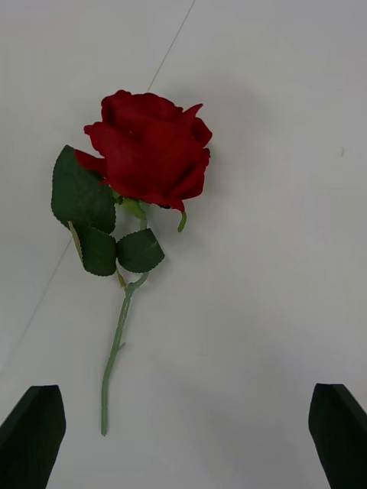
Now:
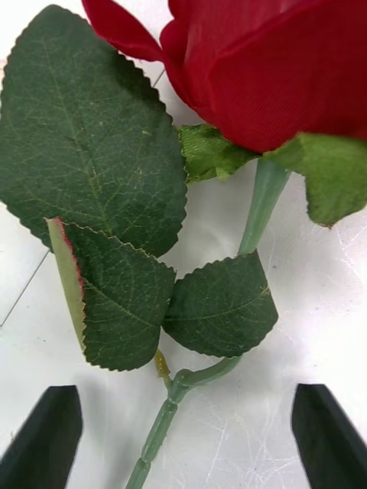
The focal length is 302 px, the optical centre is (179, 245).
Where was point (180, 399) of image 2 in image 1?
[131, 296]
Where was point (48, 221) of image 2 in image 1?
[68, 222]
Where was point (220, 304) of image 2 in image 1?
[135, 250]
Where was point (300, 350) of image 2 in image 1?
[186, 275]
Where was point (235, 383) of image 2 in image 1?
[159, 292]
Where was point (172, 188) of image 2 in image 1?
[110, 208]
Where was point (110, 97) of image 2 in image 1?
[87, 178]
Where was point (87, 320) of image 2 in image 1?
[83, 254]
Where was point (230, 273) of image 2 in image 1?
[137, 238]
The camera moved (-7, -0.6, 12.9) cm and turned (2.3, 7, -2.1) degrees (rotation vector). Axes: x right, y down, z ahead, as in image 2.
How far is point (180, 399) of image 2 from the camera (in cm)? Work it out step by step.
Same point in image 1: (131, 296)
Lens distortion: small
Corrected for the turn = (131, 296) rotated by (-2.3, -7, 2.1) degrees = (90, 308)
Shift in y = 308 - 399 = -91 px
Pixels from centre = 308 - 245 = 63 px
Depth = (focal length * move down - pixels from centre * move ahead) / shift = (302 * (-0.6) - 63 * 12.9) / (-91) = (-181.2 - 812.7) / (-91) = -993.9 / (-91) = 10.9 cm
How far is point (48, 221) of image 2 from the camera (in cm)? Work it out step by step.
Same point in image 1: (68, 222)
Lens distortion: small
Corrected for the turn = (68, 222) rotated by (-2.3, -7, 2.1) degrees = (25, 228)
Shift in x = 25 - 48 = -23 px
Pixels from centre = 25 - 179 = -154 px
Depth = (focal length * move right - pixels from centre * move ahead) / shift = (302 * (-7) - (-154) * 12.9) / (-23) = (-2114 - (-1986.6)) / (-23) = -127.4 / (-23) = 5.5 cm
